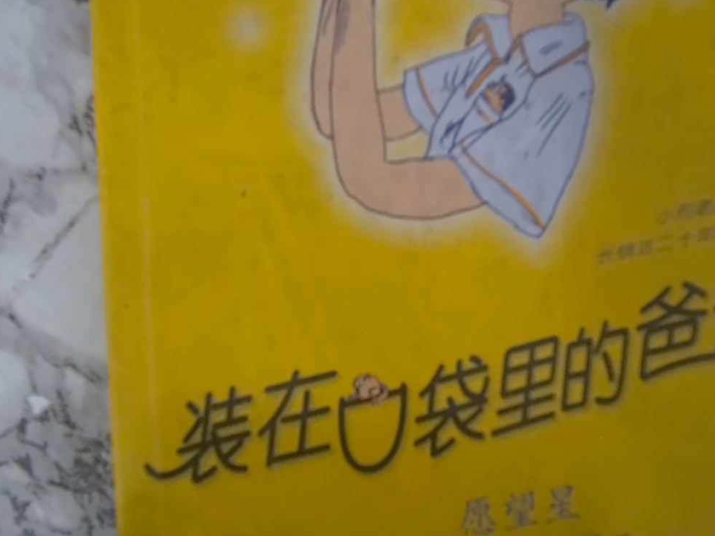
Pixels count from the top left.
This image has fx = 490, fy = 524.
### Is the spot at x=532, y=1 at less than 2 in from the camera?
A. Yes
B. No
B. No

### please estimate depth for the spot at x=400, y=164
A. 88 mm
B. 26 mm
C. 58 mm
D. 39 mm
A. 88 mm

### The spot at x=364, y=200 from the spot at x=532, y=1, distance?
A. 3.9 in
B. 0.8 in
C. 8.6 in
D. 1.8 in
D. 1.8 in

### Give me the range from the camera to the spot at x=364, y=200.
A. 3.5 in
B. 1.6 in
A. 3.5 in

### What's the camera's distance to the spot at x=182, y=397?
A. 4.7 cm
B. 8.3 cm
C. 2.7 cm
B. 8.3 cm

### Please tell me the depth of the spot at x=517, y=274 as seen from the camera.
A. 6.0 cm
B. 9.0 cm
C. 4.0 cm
B. 9.0 cm

